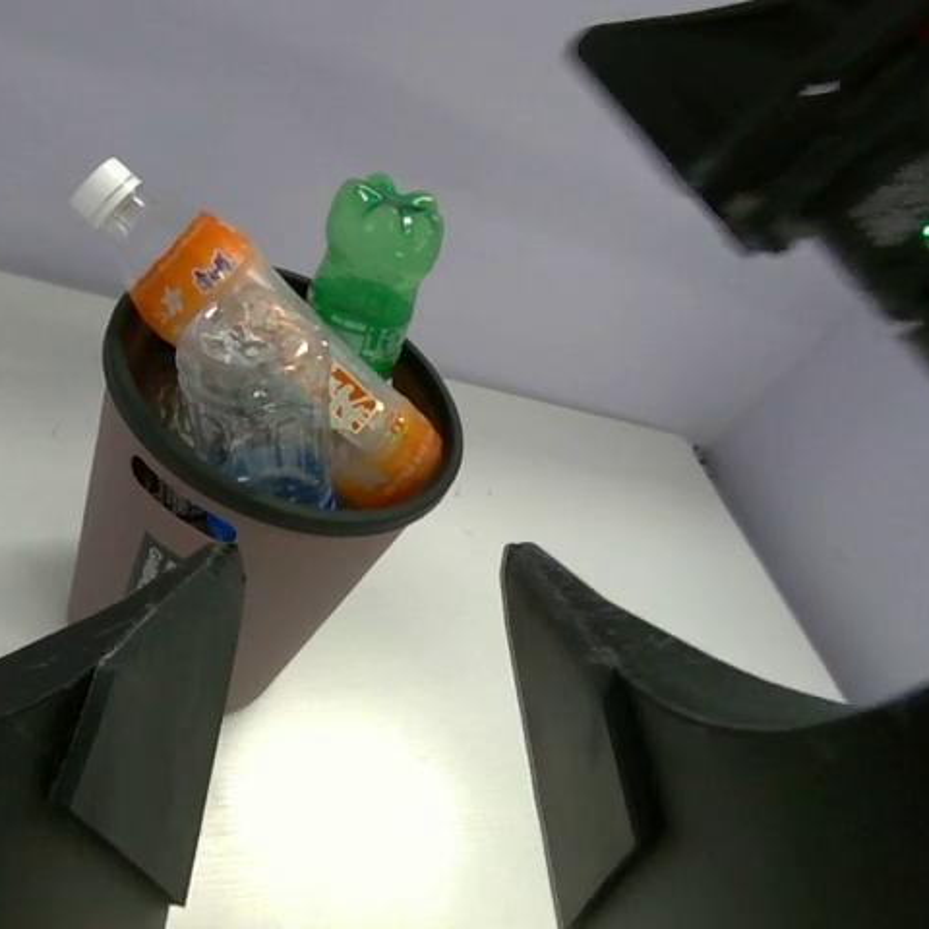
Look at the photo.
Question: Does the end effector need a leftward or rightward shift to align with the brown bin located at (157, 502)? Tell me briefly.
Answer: Should be left.

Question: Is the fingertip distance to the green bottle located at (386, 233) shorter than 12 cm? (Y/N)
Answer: N.

